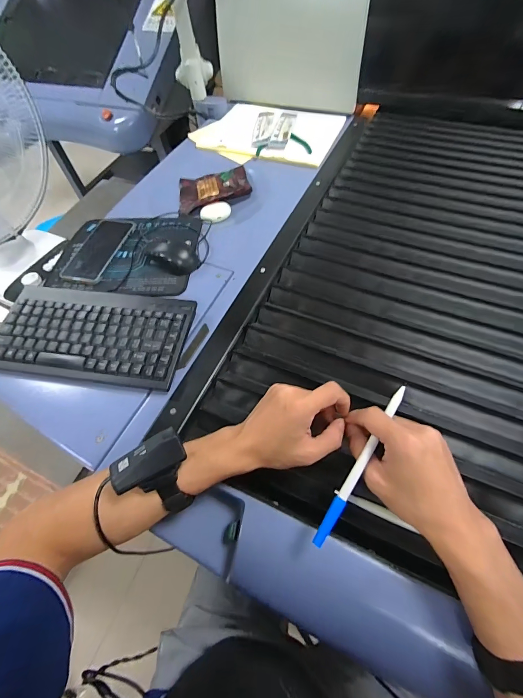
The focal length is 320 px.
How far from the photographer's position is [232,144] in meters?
0.76

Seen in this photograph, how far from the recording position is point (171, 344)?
0.45 metres

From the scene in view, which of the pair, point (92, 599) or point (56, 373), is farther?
point (92, 599)

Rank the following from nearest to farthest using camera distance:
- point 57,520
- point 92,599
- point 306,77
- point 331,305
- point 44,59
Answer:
point 57,520 < point 331,305 < point 306,77 < point 92,599 < point 44,59

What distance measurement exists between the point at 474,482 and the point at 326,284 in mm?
342

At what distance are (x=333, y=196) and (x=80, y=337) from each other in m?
0.55

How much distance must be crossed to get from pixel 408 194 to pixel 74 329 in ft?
2.22

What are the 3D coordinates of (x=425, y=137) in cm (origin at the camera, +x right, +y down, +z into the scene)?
(38.8, -50.2, 76.4)

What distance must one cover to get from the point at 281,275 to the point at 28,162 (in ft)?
2.53

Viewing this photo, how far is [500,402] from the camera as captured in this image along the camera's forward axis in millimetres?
425

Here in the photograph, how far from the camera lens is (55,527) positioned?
0.990 feet

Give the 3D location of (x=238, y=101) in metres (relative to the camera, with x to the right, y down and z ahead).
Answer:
(-0.066, -0.696, 0.907)

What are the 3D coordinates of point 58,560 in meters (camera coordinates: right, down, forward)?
(-0.186, 0.194, 0.295)

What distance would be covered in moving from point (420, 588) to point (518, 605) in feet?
0.27

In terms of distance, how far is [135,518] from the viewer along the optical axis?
0.32 meters

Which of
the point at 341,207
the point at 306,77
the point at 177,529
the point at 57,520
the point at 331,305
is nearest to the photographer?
the point at 57,520

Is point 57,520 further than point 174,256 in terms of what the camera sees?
No

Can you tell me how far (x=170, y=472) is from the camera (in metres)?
0.32

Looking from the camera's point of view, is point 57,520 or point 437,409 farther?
point 437,409

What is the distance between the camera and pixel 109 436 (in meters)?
0.41

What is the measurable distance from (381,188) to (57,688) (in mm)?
844

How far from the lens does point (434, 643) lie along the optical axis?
293 mm

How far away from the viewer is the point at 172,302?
501mm
